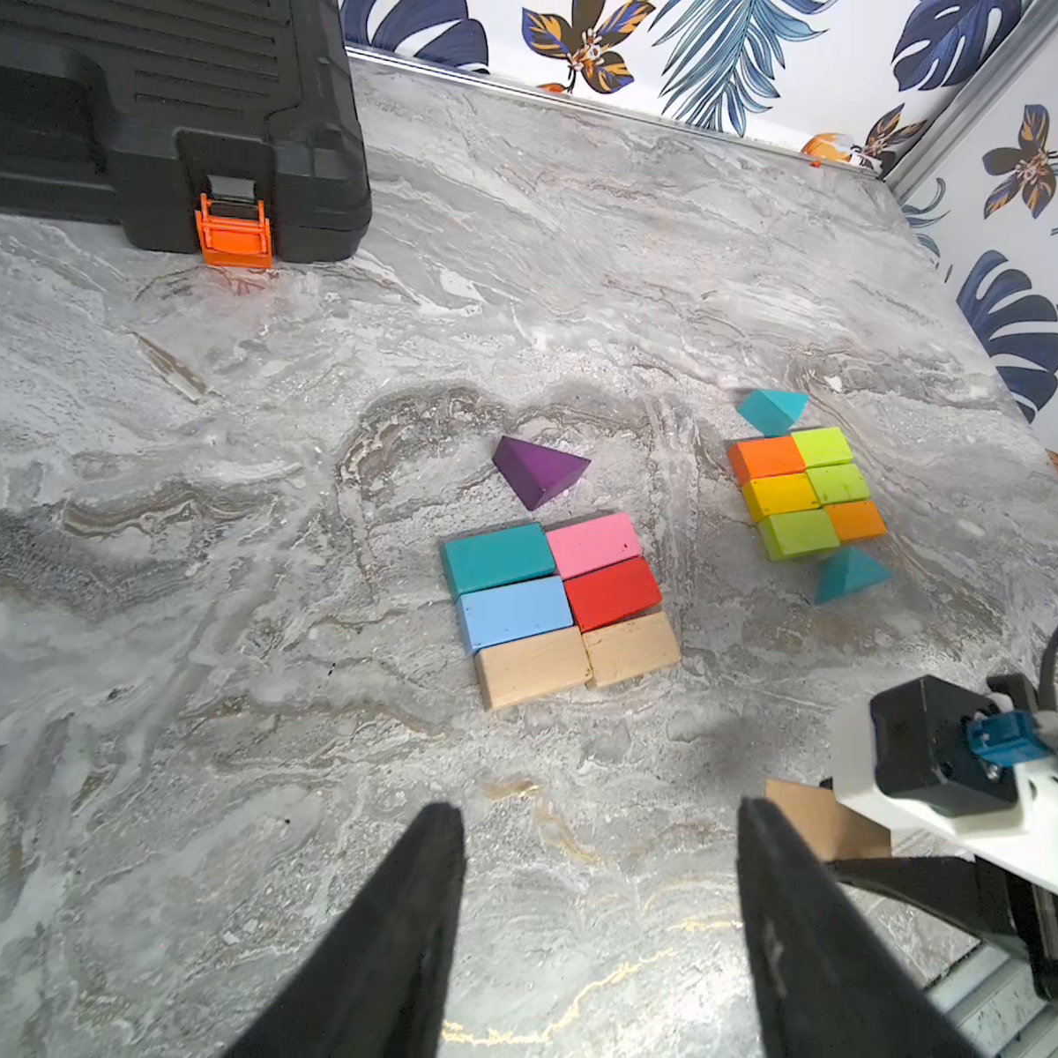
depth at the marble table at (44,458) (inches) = 11
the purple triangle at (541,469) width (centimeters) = 5
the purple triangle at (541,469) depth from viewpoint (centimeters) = 37
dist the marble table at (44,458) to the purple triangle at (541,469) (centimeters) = 25
